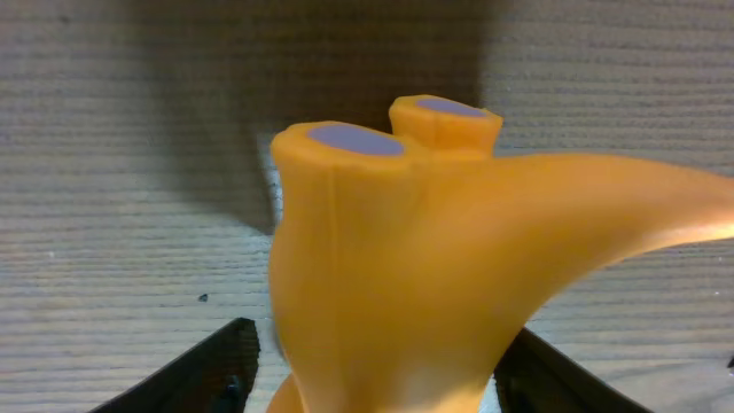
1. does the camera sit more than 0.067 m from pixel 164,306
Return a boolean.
True
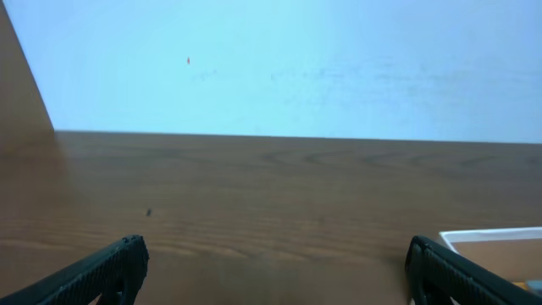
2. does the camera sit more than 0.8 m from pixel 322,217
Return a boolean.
False
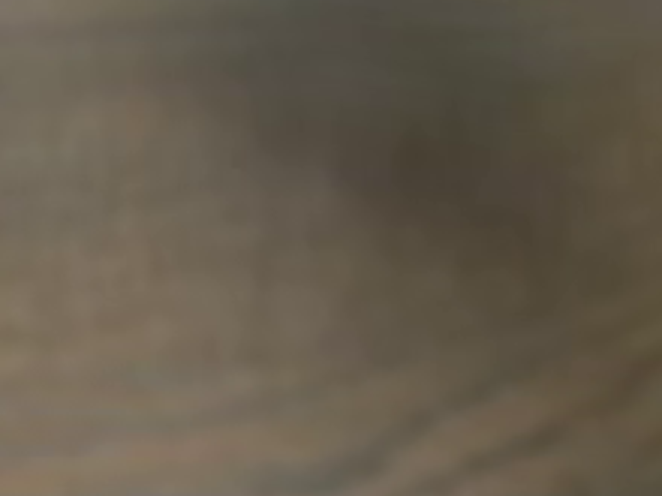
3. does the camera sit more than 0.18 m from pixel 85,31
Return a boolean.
True
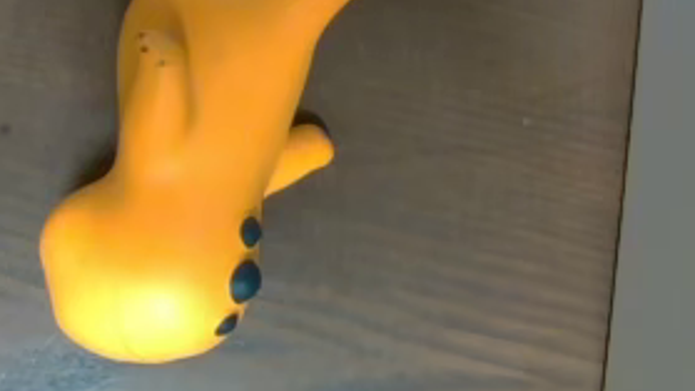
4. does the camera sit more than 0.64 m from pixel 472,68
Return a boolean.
False
